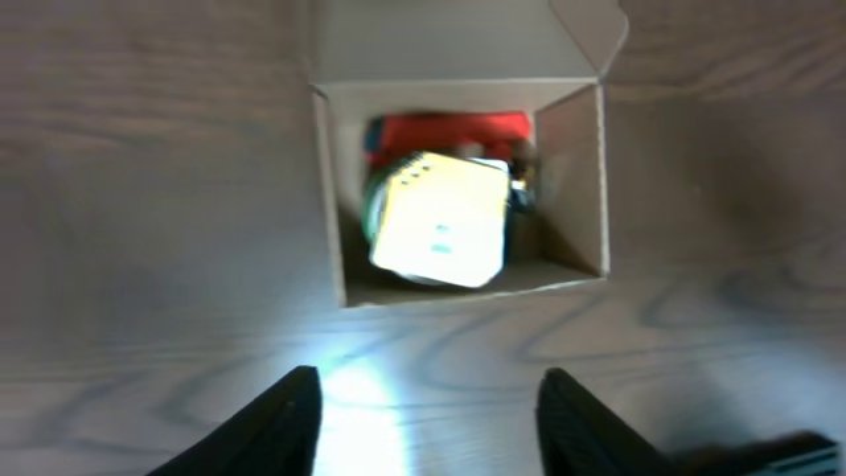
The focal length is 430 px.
<question>Looking at the image, how far left or right of the fingertips is the container located at (583, 185)?
A. 11.6cm right B. 11.6cm left</question>
<answer>A.</answer>
<question>How far forward of the tool tip is the container located at (583, 185), along the tool axis?
A. 37.8cm B. 23.3cm</question>
<answer>B.</answer>
